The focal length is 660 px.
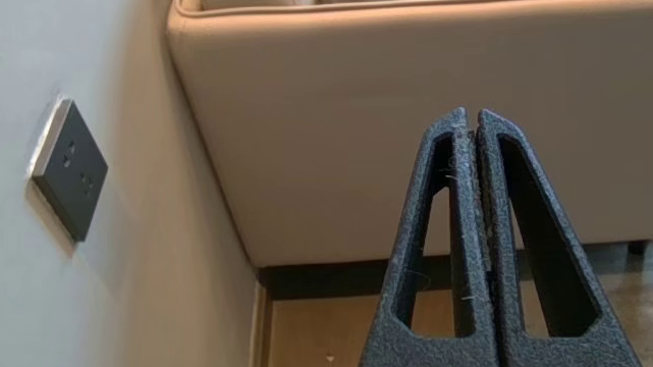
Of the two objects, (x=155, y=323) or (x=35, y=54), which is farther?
(x=155, y=323)

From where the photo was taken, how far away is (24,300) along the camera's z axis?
489mm

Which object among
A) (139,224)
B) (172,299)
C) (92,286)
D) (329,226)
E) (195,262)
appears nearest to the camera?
(92,286)

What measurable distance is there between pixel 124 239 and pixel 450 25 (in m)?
0.438

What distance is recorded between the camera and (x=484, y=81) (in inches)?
33.73

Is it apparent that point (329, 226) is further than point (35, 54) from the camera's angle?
Yes

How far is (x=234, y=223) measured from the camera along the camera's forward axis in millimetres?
1124

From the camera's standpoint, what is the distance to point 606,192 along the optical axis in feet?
3.393

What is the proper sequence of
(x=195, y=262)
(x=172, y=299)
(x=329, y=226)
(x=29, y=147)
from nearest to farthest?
(x=29, y=147)
(x=172, y=299)
(x=195, y=262)
(x=329, y=226)

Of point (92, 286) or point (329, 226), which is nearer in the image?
point (92, 286)

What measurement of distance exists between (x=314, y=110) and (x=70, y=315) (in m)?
0.442

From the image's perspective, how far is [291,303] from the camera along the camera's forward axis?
1327 millimetres

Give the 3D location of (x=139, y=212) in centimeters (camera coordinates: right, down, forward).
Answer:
(-18.6, 2.9, 70.7)

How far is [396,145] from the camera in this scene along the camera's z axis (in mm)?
952

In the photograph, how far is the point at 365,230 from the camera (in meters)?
1.117

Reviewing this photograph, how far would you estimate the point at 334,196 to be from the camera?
104.4 centimetres

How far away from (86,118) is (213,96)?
29.4 cm

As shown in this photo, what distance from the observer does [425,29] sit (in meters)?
0.798

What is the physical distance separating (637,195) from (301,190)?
1.792 ft

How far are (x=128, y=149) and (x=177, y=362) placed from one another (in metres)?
0.268

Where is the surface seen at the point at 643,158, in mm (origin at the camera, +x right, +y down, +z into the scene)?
(489, -38, 972)

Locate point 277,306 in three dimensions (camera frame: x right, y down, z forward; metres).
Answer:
(-0.089, 0.239, 1.328)

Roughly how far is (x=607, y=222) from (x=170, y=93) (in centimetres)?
74.3
